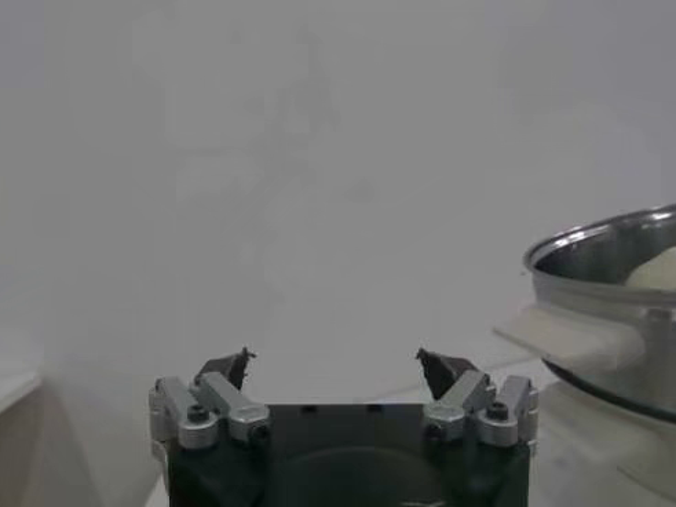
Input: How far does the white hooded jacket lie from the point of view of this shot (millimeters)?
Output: Not in view.
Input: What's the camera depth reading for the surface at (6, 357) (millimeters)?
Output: ~634mm.
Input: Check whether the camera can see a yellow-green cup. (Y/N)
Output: N.
